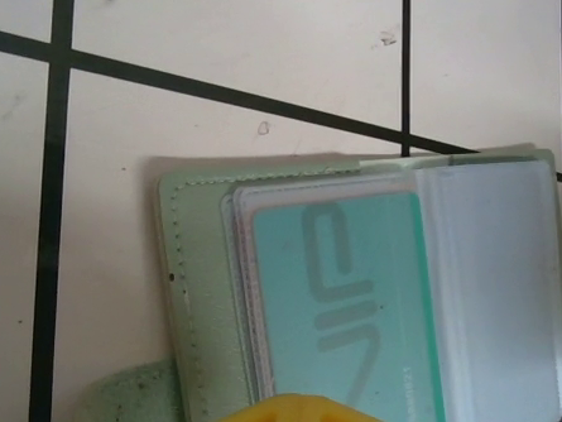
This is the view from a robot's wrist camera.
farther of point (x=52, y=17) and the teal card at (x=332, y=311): The teal card at (x=332, y=311).
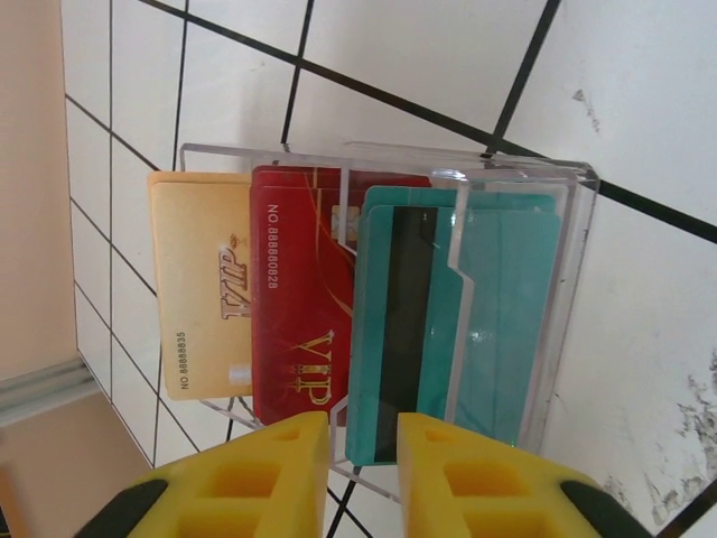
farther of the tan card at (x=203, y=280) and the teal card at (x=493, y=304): The tan card.
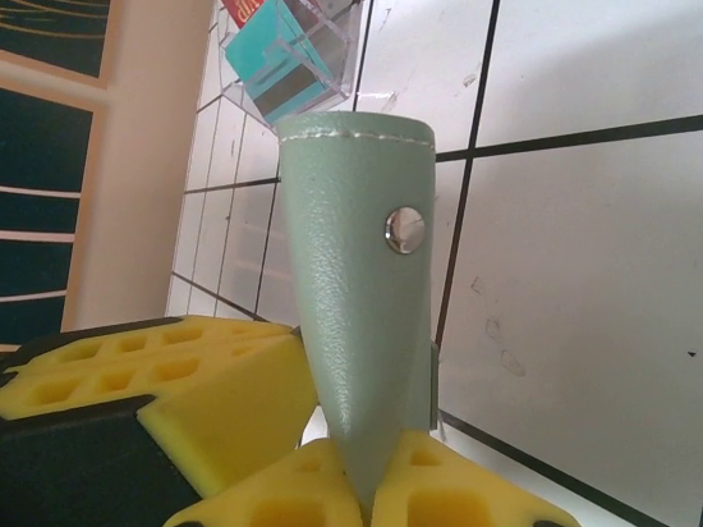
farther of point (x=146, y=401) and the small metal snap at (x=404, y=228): Point (x=146, y=401).
